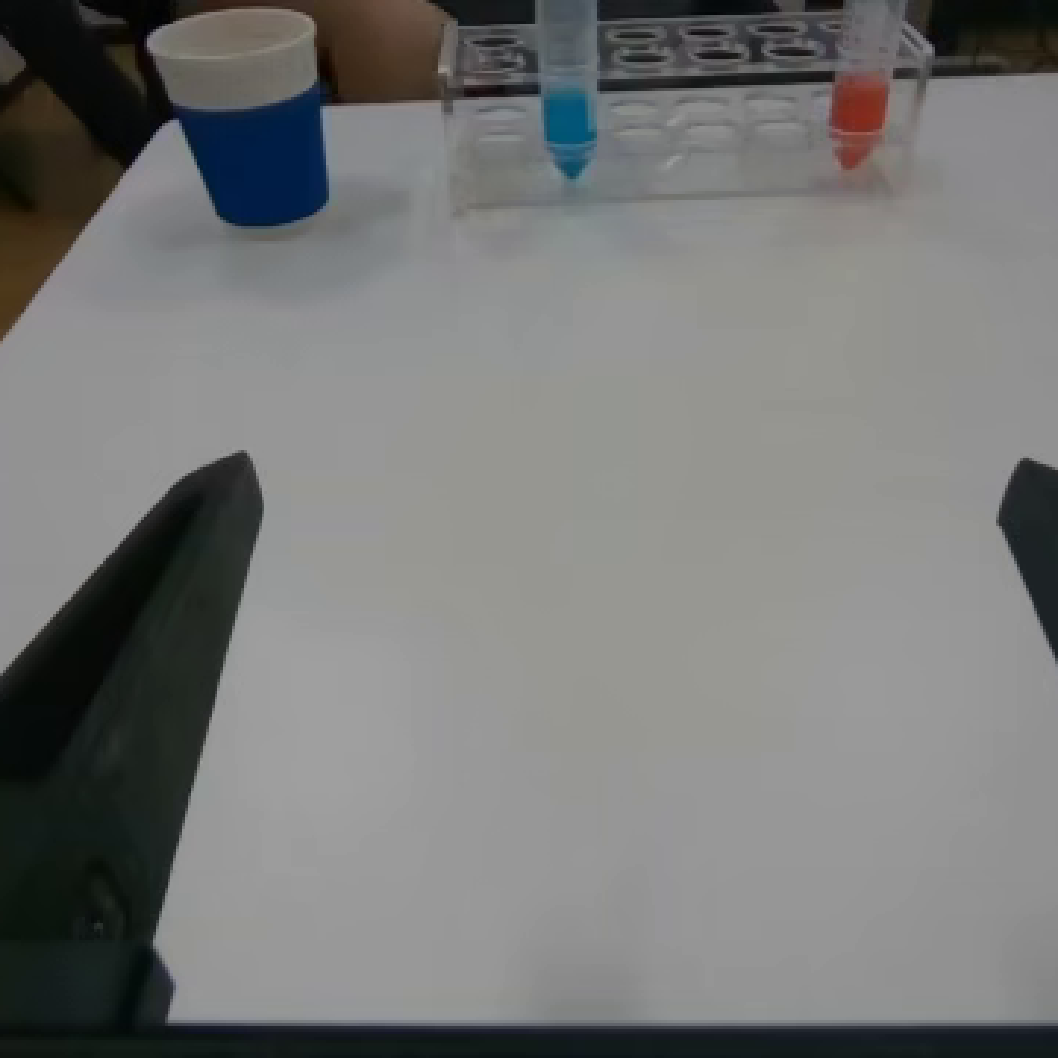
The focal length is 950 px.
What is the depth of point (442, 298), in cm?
43.0
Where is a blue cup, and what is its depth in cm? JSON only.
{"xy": [236, 57], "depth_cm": 40.7}
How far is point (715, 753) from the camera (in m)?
0.253
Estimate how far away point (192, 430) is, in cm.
36.2
